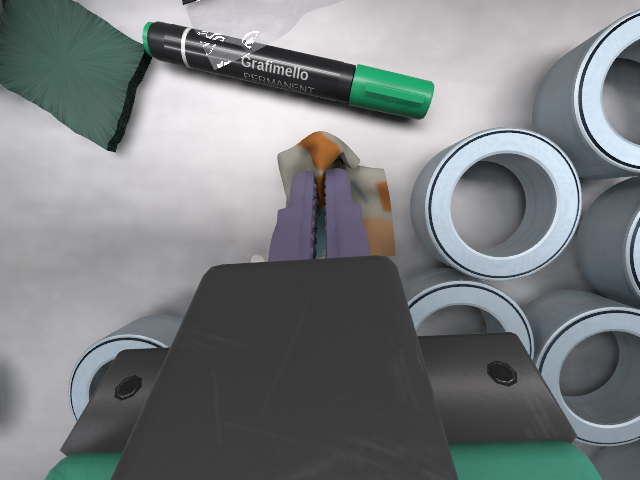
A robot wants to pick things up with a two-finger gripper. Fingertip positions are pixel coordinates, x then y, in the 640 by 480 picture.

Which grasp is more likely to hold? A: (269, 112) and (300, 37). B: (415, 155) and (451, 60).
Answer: A

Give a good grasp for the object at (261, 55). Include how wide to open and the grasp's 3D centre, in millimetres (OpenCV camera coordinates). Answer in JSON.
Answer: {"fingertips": [[280, 115], [297, 34]], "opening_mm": 40, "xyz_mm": [-16, -84, 164]}

